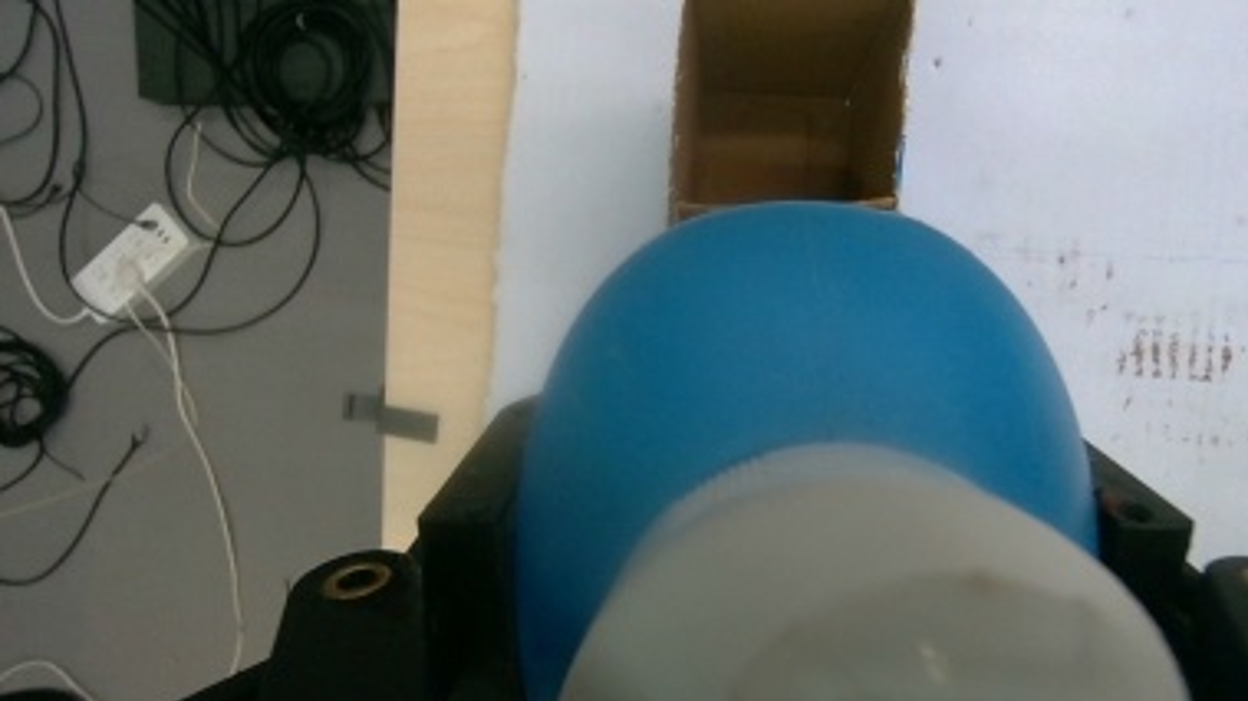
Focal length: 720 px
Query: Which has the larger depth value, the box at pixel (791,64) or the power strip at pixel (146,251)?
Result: The power strip
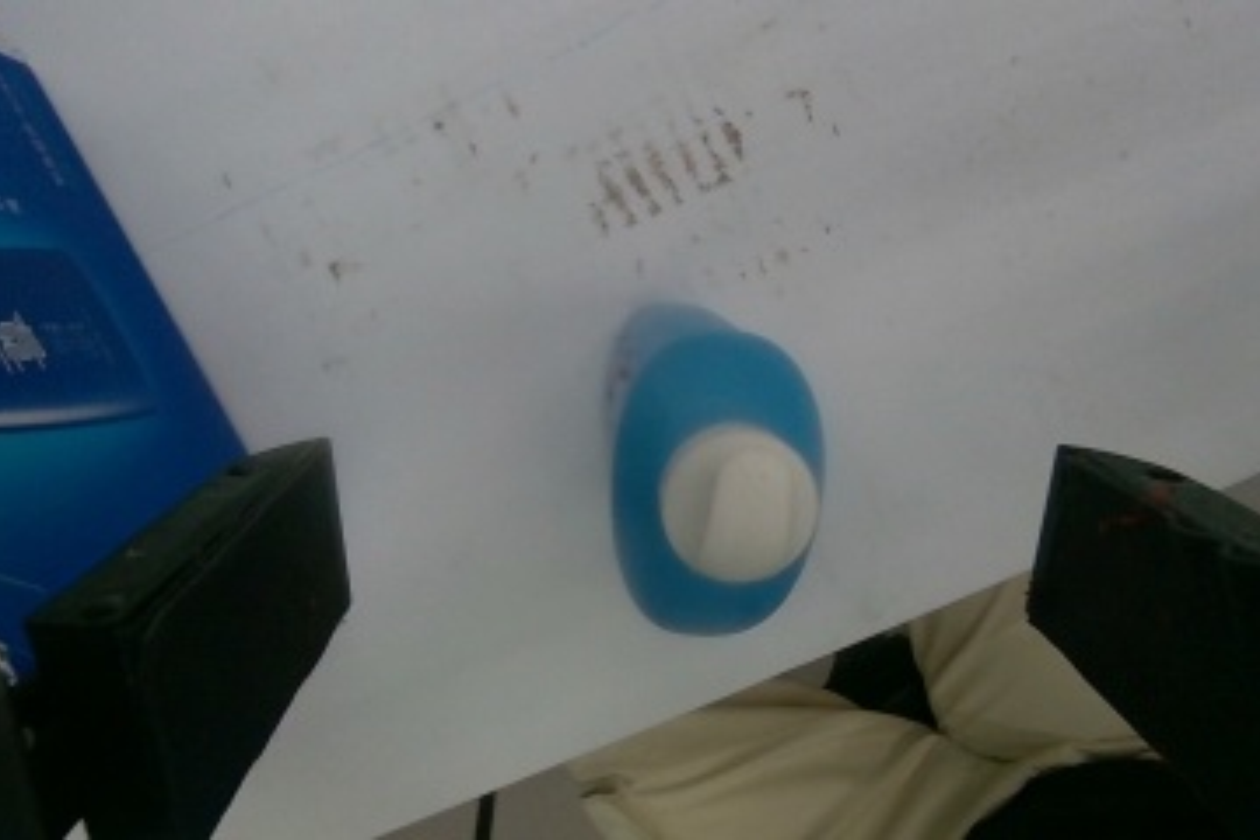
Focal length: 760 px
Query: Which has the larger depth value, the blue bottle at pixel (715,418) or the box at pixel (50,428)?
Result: The box
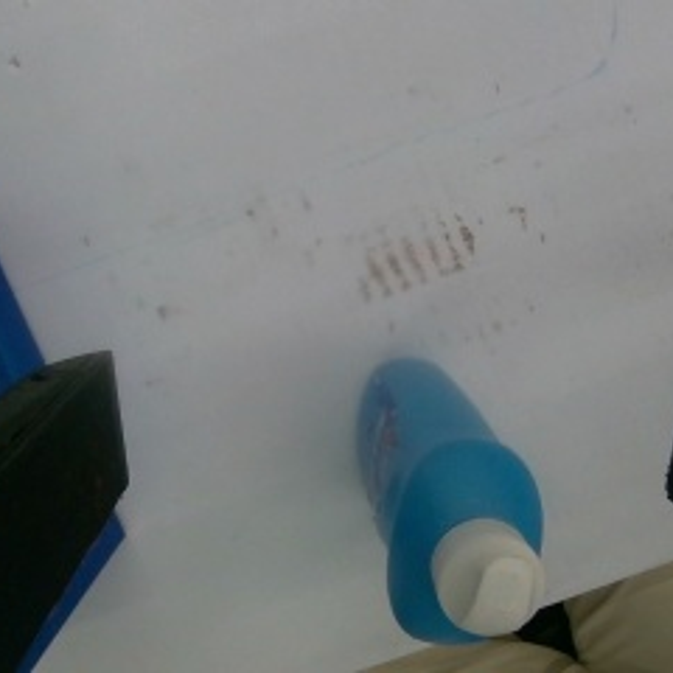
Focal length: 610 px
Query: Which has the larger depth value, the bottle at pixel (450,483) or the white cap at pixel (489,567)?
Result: The bottle
